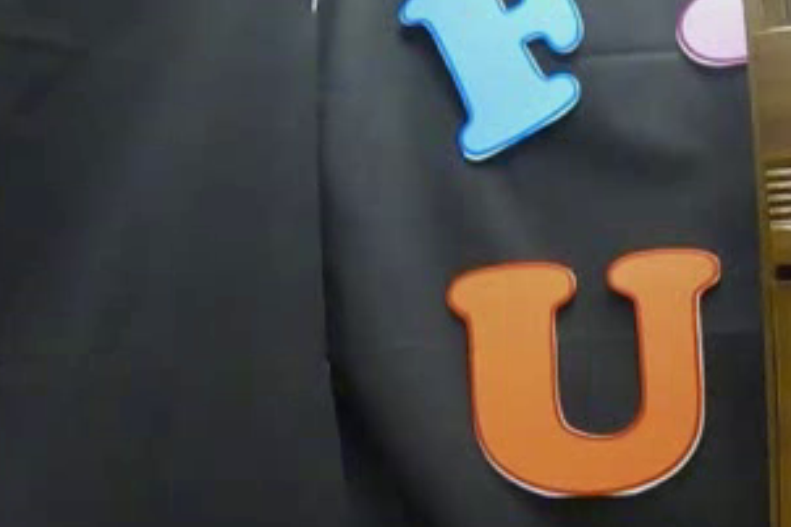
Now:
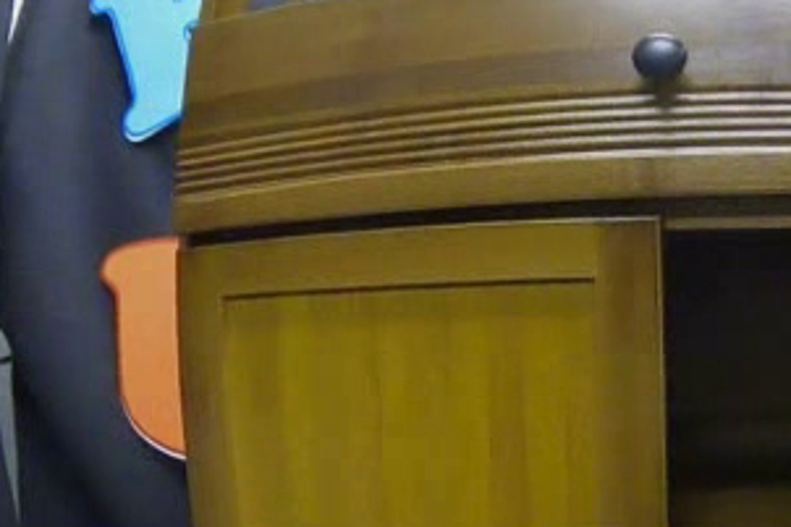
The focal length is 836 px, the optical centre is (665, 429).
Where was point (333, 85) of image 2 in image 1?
out of view
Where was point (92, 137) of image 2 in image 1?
[423, 156]
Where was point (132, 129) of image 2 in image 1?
[470, 149]
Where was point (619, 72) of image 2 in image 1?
out of view
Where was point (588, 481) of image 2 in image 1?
out of view
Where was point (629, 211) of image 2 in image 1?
out of view
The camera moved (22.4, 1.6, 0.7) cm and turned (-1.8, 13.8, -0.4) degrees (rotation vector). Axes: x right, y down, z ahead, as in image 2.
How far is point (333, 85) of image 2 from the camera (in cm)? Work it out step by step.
Match in image 1: out of view, so can't triangulate
Depth ≈ 38.3 cm
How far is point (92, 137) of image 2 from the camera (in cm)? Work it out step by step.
Match in image 1: (423, 156)
Lens distortion: too large to triangulate
Depth ≈ 82.0 cm
